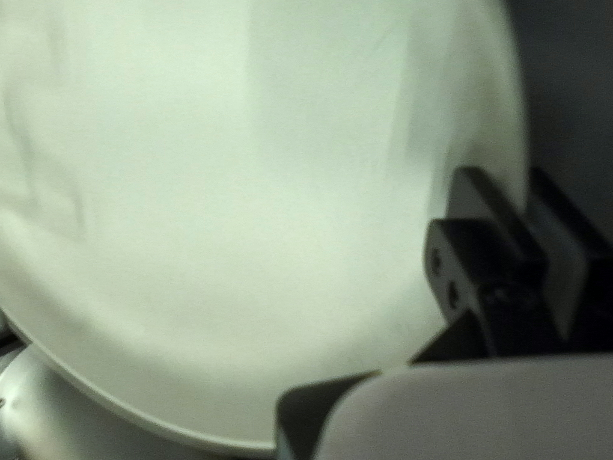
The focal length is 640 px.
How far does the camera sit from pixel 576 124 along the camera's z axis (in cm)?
57.9

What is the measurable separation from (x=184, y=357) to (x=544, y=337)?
0.523 ft

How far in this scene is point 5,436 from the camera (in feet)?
1.275

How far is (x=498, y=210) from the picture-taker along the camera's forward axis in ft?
0.467

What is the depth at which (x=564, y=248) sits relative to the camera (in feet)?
0.431

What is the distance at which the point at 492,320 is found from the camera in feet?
0.381

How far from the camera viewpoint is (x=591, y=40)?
55.1 cm

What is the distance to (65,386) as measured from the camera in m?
0.382

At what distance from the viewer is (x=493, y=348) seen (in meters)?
0.110

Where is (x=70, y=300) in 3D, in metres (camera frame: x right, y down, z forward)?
(-0.096, 0.029, 0.257)

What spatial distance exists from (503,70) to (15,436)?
379mm

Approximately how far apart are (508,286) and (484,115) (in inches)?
1.87

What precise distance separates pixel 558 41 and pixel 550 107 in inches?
2.21

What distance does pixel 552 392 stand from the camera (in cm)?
8.3

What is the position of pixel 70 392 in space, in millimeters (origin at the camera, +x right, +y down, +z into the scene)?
(-141, 98, 378)

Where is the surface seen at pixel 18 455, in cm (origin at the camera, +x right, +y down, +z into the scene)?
(-18.3, 14.3, 39.8)
